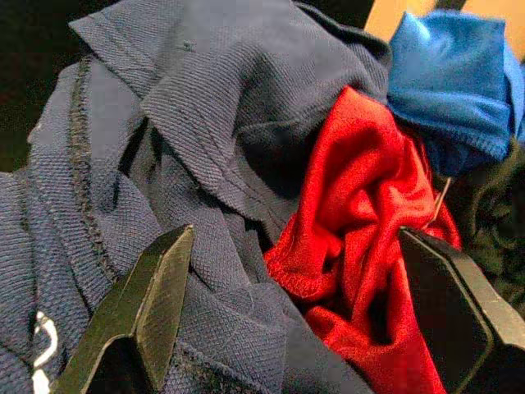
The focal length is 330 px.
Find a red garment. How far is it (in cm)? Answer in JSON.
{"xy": [358, 214], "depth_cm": 13.7}
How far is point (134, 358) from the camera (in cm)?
6.4
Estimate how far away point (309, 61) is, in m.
0.13
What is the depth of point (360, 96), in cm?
12.7
